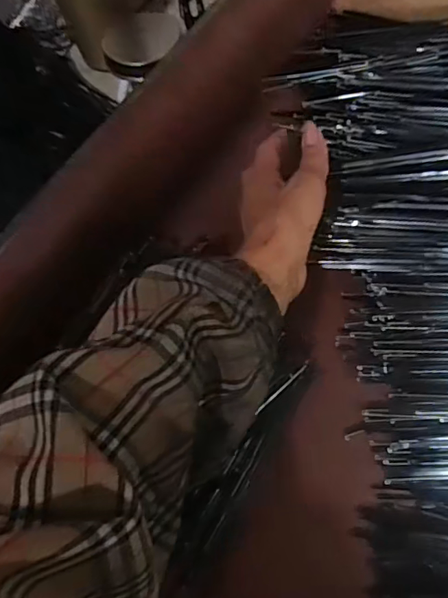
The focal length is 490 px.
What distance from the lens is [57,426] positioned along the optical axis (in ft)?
0.74

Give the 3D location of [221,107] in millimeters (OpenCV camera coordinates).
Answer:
(6, -152, 450)

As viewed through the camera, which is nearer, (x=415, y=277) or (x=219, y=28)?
(x=415, y=277)

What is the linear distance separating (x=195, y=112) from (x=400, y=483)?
329 millimetres

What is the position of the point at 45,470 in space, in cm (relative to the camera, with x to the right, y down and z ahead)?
(-7.3, 7.6, 21.8)

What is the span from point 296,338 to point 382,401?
87mm

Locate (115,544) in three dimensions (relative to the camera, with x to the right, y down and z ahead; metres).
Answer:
(-0.042, 0.102, 0.199)

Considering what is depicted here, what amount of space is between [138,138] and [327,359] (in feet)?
0.72

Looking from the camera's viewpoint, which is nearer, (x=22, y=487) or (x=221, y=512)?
(x=22, y=487)

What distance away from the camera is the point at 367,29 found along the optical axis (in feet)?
1.72

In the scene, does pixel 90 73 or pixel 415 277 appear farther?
pixel 90 73

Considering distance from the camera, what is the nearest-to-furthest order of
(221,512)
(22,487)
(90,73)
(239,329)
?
(22,487) < (239,329) < (221,512) < (90,73)

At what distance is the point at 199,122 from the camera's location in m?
0.44

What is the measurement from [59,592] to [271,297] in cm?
19.9

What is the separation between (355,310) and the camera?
40.2 centimetres

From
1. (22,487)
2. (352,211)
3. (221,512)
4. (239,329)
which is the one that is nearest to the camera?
(22,487)

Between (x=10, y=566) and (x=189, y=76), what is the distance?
36.1 cm

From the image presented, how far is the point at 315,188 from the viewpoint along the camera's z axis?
359 millimetres

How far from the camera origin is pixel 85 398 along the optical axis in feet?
0.81

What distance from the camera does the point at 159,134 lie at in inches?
16.49

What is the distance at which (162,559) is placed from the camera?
28.2cm

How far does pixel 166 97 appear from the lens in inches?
16.28

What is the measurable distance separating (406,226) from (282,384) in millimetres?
158
